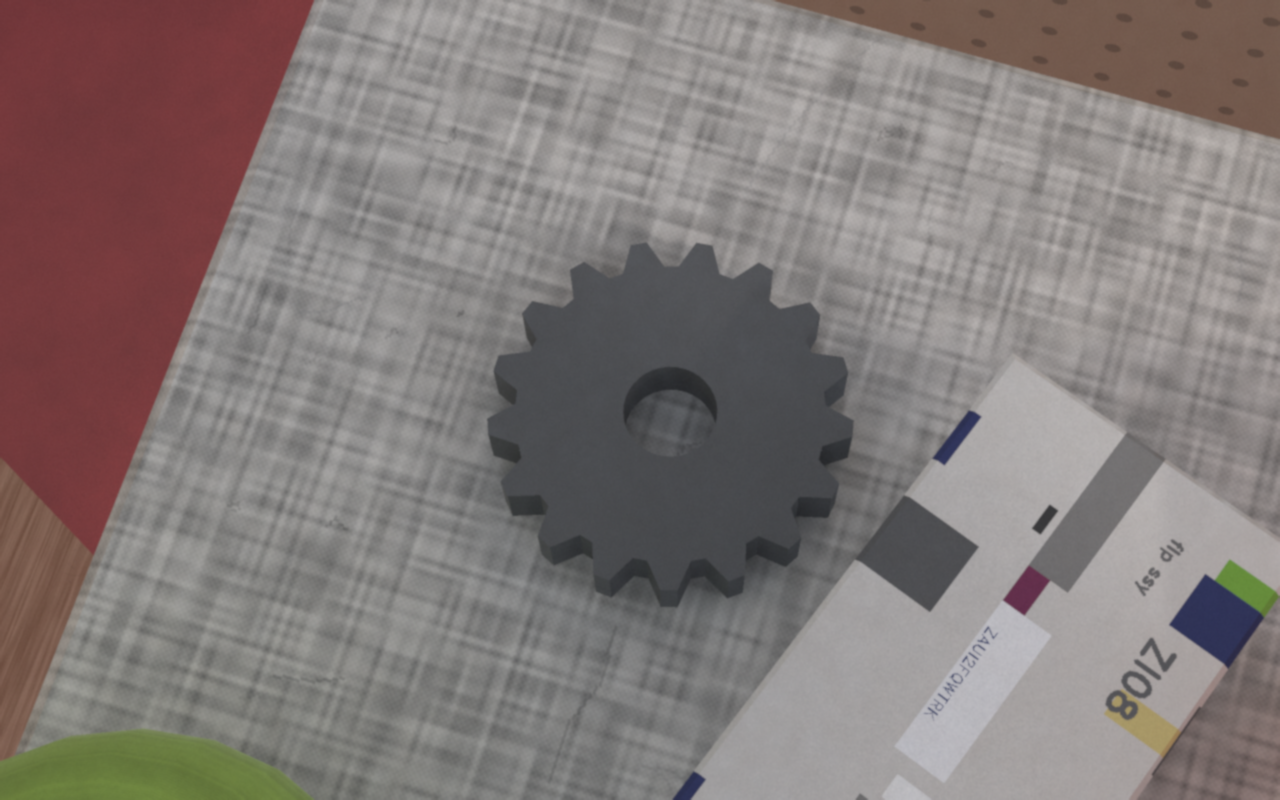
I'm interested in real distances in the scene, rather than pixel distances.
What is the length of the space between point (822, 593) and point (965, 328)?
0.146 feet

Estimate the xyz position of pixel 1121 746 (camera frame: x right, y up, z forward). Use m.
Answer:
(0.058, -0.042, 0.285)

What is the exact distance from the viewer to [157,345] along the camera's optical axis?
1.22 m

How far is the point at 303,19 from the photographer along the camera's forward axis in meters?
1.28

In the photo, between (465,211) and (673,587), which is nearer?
(673,587)

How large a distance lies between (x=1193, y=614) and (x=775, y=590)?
64 millimetres

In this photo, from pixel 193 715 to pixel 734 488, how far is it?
81mm

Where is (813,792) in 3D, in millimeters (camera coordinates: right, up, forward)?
(21, -47, 284)

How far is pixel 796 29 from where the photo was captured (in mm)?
358

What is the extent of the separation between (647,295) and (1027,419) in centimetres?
6.2

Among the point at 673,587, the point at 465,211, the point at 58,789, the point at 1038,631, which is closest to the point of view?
the point at 58,789

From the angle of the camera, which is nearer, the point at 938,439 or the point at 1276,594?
the point at 1276,594

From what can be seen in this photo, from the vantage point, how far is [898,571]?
0.957 feet

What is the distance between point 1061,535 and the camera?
0.29m

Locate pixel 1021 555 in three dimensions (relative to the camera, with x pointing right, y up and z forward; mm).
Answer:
(47, -19, 292)

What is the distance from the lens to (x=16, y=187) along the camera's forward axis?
1.25m

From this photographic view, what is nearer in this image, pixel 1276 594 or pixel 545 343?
pixel 1276 594

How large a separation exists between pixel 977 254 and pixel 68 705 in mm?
144

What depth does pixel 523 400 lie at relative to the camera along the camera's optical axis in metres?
0.33

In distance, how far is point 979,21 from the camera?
670 mm

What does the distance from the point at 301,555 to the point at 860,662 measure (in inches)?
3.45

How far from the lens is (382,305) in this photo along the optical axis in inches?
13.59

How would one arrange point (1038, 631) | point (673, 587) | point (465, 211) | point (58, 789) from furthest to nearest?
point (465, 211) → point (673, 587) → point (1038, 631) → point (58, 789)
